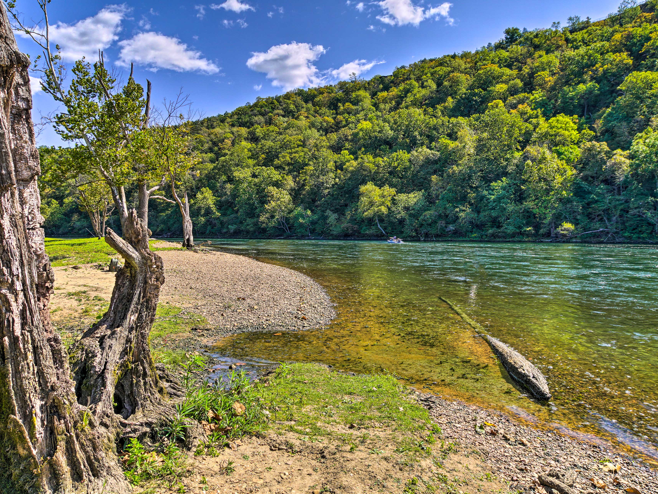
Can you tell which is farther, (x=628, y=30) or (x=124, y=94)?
(x=628, y=30)

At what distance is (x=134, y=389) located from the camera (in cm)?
387

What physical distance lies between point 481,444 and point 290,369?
3.40m

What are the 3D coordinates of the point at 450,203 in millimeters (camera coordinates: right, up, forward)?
(19473, 6938, 55540)

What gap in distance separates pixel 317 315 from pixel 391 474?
7.10m

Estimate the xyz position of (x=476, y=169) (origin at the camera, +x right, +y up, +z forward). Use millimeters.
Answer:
(23453, 12418, 55047)

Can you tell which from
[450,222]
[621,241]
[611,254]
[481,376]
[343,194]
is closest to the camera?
[481,376]

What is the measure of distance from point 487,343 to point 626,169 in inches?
1871

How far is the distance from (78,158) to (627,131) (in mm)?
65258

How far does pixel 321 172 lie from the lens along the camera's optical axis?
73.7 meters

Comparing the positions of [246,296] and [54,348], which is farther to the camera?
[246,296]

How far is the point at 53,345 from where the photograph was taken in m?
2.74

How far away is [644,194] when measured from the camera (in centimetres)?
4053

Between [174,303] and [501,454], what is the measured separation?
32.6 ft

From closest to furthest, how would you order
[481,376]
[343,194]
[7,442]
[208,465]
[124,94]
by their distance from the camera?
1. [7,442]
2. [208,465]
3. [481,376]
4. [124,94]
5. [343,194]

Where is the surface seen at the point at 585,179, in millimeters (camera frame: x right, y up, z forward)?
(35329, 9374, 47824)

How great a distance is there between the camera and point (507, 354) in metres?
7.28

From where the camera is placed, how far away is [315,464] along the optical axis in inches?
149

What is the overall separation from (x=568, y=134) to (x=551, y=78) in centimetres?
3331

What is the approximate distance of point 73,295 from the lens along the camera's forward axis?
1072 centimetres

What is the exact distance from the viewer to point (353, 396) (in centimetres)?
557

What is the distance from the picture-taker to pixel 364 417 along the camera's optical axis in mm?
4917

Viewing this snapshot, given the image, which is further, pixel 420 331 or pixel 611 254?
pixel 611 254
